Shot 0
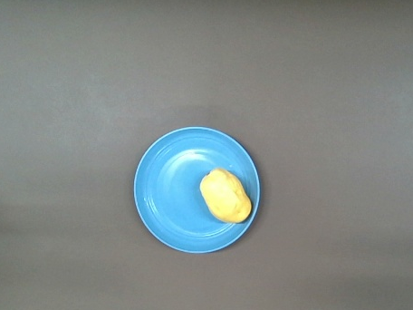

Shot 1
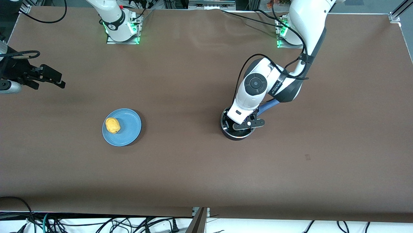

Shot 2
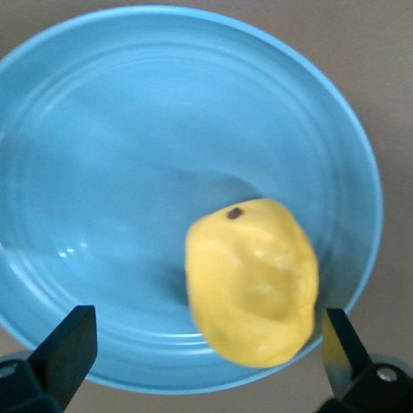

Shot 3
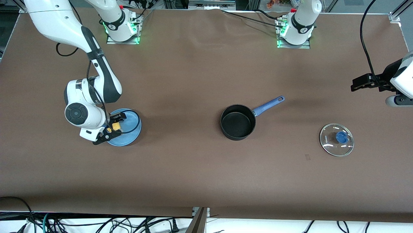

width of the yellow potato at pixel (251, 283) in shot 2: 60 mm
